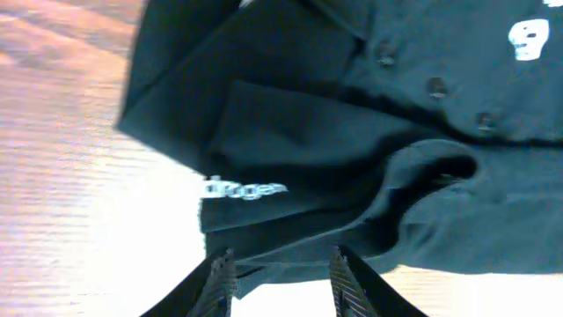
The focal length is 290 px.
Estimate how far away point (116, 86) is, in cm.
13.9
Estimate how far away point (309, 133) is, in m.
0.131
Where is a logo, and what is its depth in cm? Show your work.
Location: (220, 188)
Edge pixels: (205, 187), (287, 190)
Apparent size = sqrt((287 - 205)**2 + (190 - 187)**2) = 82 px
Physical size ~ 3.6 cm
Distance from the camera = focal length * physical size / apparent size = 290 * 3.6 / 82 = 12.7 cm
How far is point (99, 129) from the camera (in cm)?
14.2
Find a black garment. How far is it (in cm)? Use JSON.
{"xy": [417, 127], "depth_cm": 14.5}
